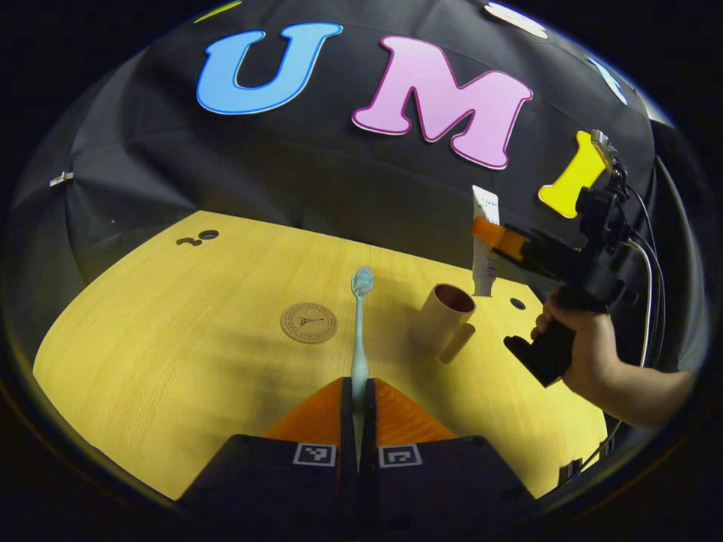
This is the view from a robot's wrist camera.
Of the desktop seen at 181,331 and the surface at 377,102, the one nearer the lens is the desktop seen at 181,331.
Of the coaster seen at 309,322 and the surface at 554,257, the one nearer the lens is the surface at 554,257.
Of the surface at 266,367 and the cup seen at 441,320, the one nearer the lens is the surface at 266,367.
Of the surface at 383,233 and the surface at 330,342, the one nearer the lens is the surface at 330,342.
